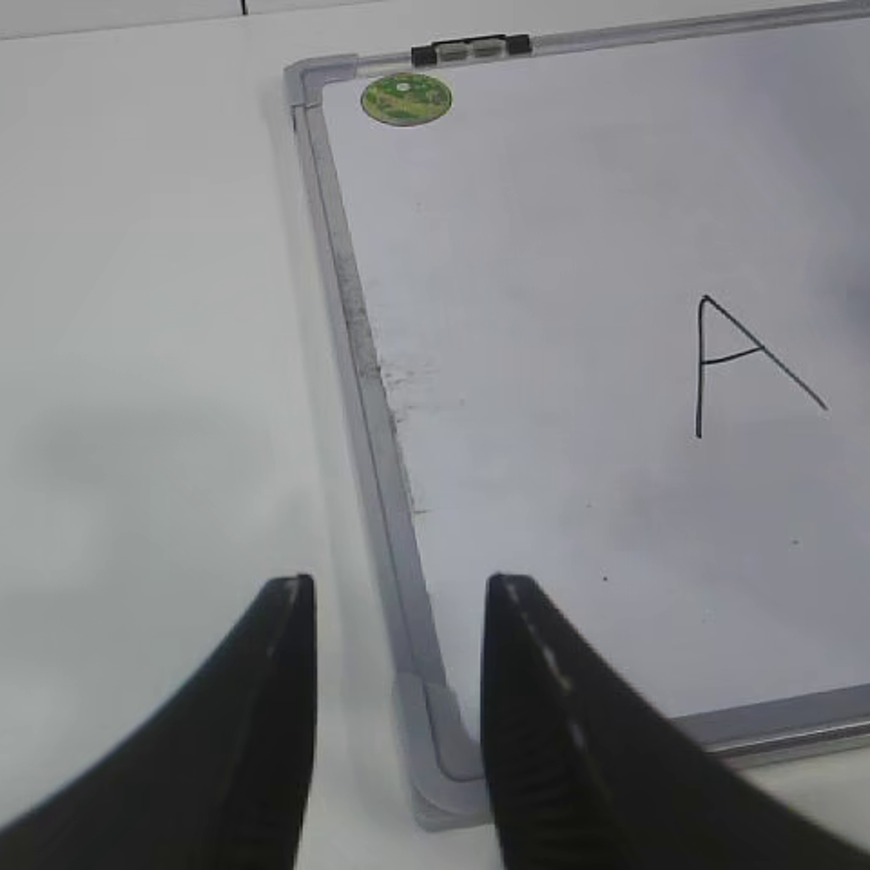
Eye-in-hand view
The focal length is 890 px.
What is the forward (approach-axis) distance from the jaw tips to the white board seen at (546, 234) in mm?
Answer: approximately 365 mm
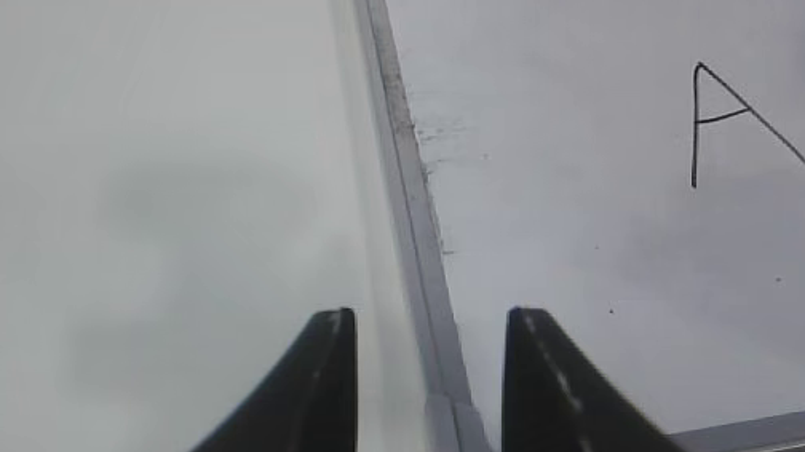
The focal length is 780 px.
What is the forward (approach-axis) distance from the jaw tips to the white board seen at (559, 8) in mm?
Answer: approximately 367 mm
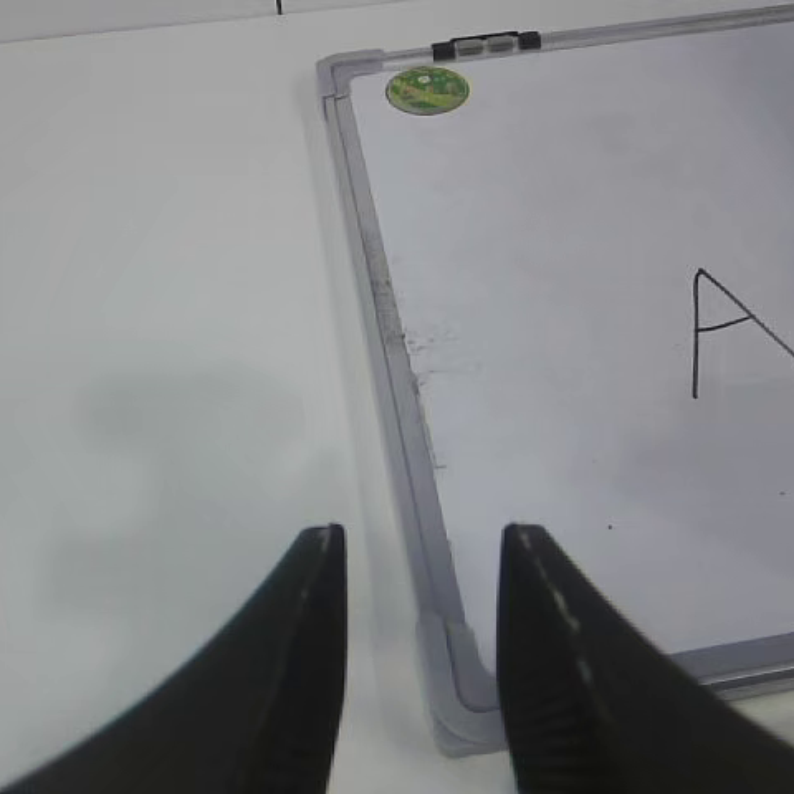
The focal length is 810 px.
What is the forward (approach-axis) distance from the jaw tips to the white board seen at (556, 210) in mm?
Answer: approximately 368 mm
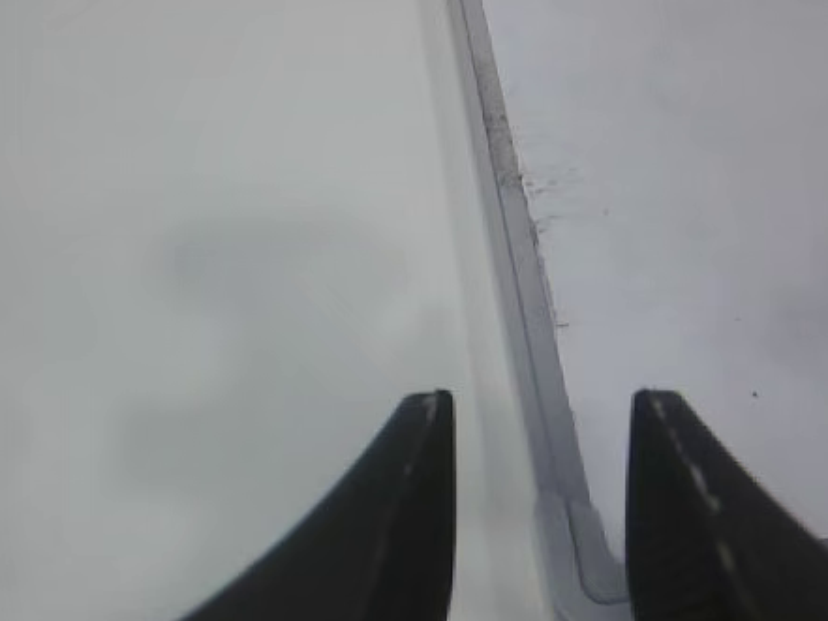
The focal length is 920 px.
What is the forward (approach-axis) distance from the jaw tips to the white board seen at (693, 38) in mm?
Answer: approximately 366 mm
